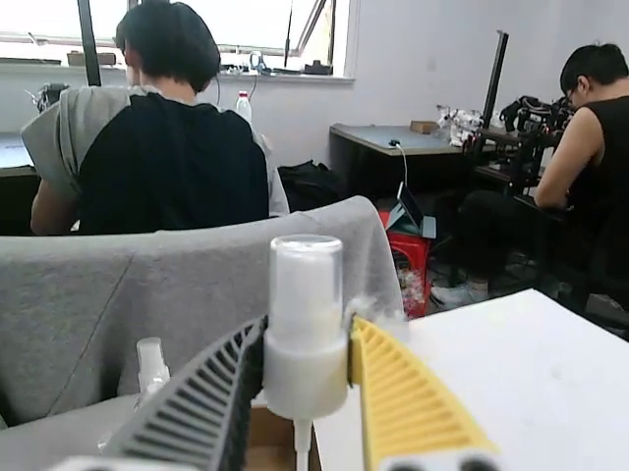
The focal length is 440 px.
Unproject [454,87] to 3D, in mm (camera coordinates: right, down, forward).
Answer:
(906, -983, 2932)

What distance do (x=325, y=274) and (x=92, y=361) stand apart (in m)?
0.46

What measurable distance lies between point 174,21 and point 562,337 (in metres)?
0.89

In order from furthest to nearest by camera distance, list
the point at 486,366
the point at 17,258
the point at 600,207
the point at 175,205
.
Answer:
the point at 600,207
the point at 175,205
the point at 486,366
the point at 17,258

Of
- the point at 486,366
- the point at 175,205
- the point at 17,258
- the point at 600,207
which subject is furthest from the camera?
the point at 600,207

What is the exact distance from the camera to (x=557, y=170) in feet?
4.64

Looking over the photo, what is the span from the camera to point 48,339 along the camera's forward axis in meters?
0.45

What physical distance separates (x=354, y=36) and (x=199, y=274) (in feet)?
8.01

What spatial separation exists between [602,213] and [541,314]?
33.78 inches

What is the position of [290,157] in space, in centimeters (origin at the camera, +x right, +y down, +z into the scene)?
(-15.8, -47.8, 266.2)

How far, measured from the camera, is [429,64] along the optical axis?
111.17 inches

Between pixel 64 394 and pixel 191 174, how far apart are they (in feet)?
1.51

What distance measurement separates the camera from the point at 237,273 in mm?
506

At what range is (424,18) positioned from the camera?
8.935ft

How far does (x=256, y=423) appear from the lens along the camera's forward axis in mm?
455

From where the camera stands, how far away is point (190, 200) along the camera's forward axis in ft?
2.74

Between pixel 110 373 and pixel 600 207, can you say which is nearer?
pixel 110 373

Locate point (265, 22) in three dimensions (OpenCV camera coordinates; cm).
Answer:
(-28.1, -118.8, 246.0)

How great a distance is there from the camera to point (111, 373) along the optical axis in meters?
0.50

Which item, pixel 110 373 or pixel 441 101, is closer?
pixel 110 373

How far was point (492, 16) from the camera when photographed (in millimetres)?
2873

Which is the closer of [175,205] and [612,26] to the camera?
[175,205]

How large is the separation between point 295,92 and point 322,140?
328mm
